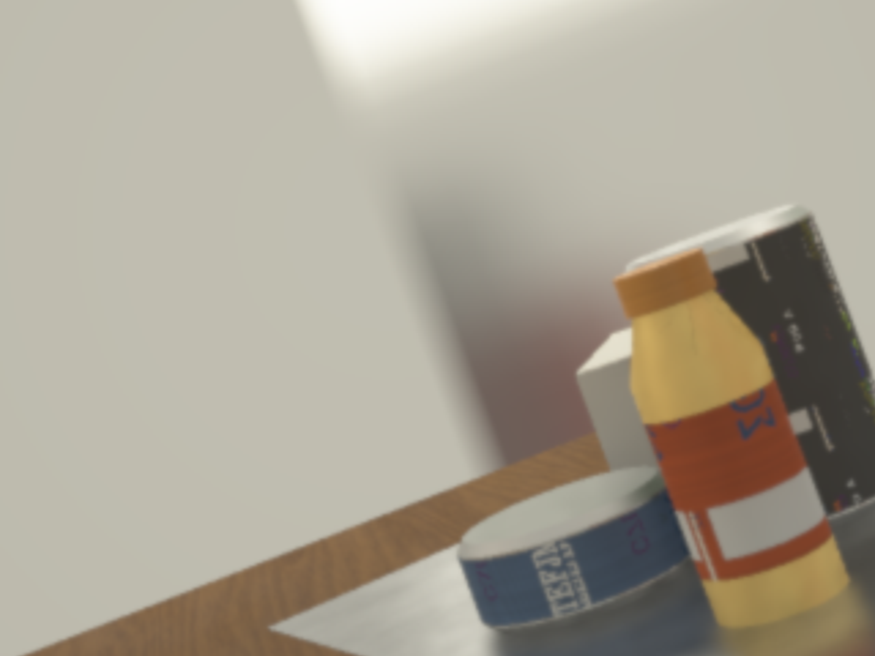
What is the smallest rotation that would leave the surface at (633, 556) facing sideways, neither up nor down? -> 0°.
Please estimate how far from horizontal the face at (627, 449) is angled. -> 90°.
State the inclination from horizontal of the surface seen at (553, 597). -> 90°.
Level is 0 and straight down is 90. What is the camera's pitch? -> 3°.
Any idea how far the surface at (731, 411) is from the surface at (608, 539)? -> 10.3 cm.
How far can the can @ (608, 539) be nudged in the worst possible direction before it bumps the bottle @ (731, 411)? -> 5.3 cm.
